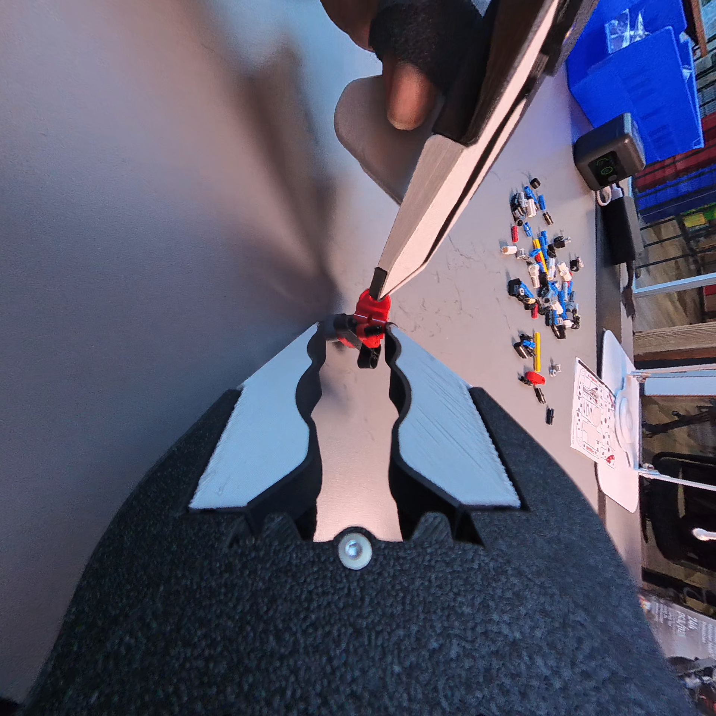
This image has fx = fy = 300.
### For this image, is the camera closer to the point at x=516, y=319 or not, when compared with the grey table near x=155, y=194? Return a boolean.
False

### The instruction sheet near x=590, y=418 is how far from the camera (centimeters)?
35.9

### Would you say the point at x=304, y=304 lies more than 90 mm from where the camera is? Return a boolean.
True

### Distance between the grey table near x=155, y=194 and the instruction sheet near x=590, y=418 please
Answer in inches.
17.8

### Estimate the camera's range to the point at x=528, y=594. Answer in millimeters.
47

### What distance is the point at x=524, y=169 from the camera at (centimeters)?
31.9

